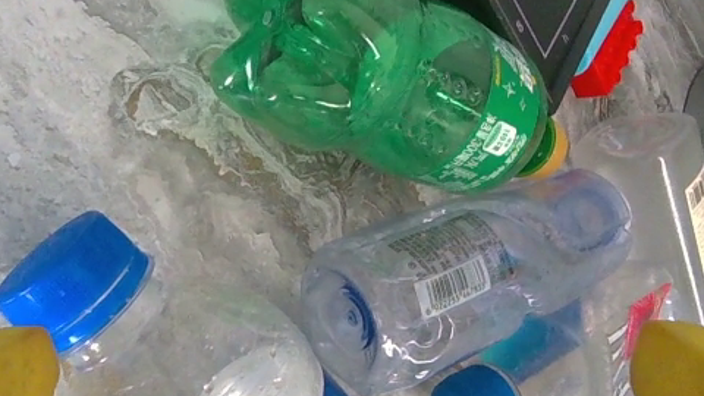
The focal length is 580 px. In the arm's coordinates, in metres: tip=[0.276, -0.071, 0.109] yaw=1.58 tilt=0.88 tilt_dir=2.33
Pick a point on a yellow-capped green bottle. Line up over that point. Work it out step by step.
Yellow-capped green bottle: at (357, 65)
Spot straight below the gripper: (130, 292)
Offset right in the image ≈ 0.037 m
Offset up in the image ≈ 0.061 m
Image right, in the arm's axes = (cos(yaw), sin(yaw)) = (cos(1.58), sin(1.58)) = (-0.009, 1.000)
Image up, in the arm's axes = (-sin(yaw), cos(yaw)) = (-1.000, -0.009)
Move = offset right * image right + offset up * image up = 0.037 * (-0.009, 1.000) + 0.061 * (-1.000, -0.009) = (-0.061, 0.036) m
Target = tip + move = (0.276, -0.071) + (-0.061, 0.036) = (0.215, -0.035) m
Distance to move = sqrt((-0.061)^2 + 0.036^2) = 0.071 m
Already lined up (within 0.02 m)? 0.071 >= 0.02, so no
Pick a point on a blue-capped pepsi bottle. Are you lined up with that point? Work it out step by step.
Blue-capped pepsi bottle: at (197, 389)
Spot straight below the gripper: (130, 292)
Offset right in the image ≈ 0.001 m
Offset up in the image ≈ -0.017 m
Image right, in the arm's axes = (cos(yaw), sin(yaw)) = (cos(1.58), sin(1.58)) = (-0.009, 1.000)
Image up, in the arm's axes = (-sin(yaw), cos(yaw)) = (-1.000, -0.009)
Move = offset right * image right + offset up * image up = 0.001 * (-0.009, 1.000) + (-0.017) * (-1.000, -0.009) = (0.017, 0.001) m
Target = tip + move = (0.276, -0.071) + (0.017, 0.001) = (0.293, -0.070) m
Distance to move = sqrt(0.017^2 + 0.001^2) = 0.017 m
Lined up (within 0.02 m)? 0.017 < 0.02, so yes
